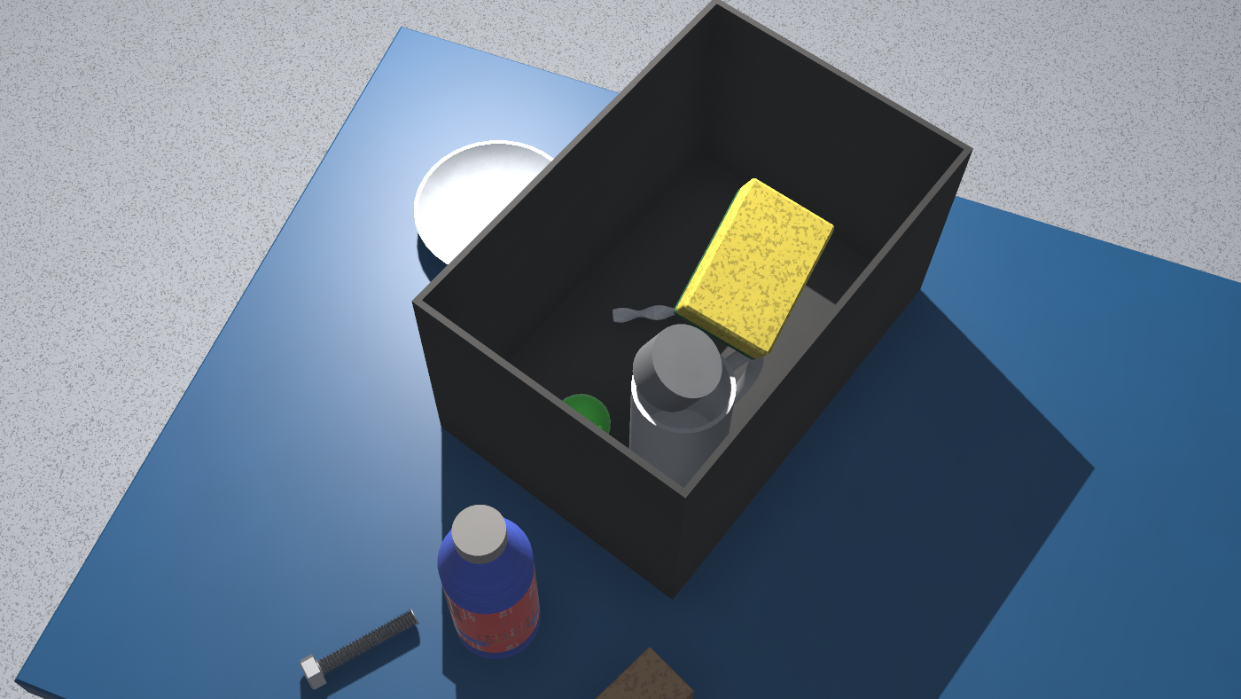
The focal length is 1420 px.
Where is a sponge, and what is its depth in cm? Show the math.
Pixel: (753, 270)
Edges: (717, 339), (792, 200)
Size in pixels = sqrt((792 - 717)^2 + (339 - 200)^2) = 158 px
Physical size ≈ 10.0 cm
Distance from the camera = focal length * physical size / size in pixels = 1420 * 10.0 / 158 = 89.9 cm
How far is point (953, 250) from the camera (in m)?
1.051
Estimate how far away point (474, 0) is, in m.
2.282
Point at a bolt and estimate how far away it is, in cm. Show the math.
Pixel: (353, 649)
Edges: (305, 676), (414, 615)
Size in pixels = sqrt((414 - 305)^2 + (676 - 615)^2) = 125 px
Physical size ≈ 7.6 cm
Distance from the camera = focal length * physical size / size in pixels = 1420 * 7.6 / 125 = 86.3 cm
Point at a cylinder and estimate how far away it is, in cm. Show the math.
Pixel: (677, 368)
Edges: (640, 392), (713, 343)
Size in pixels = sqrt((713 - 640)^2 + (392 - 343)^2) = 88 px
Physical size ≈ 5.5 cm
Distance from the camera = focal length * physical size / size in pixels = 1420 * 5.5 / 88 = 88.8 cm
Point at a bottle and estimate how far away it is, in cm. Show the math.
Pixel: (489, 583)
Edges: (444, 593), (535, 570)
Size in pixels = sqrt((535 - 444)^2 + (593 - 570)^2) = 94 px
Physical size ≈ 5.3 cm
Distance from the camera = focal length * physical size / size in pixels = 1420 * 5.3 / 94 = 80.1 cm
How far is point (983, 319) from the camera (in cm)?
102.3
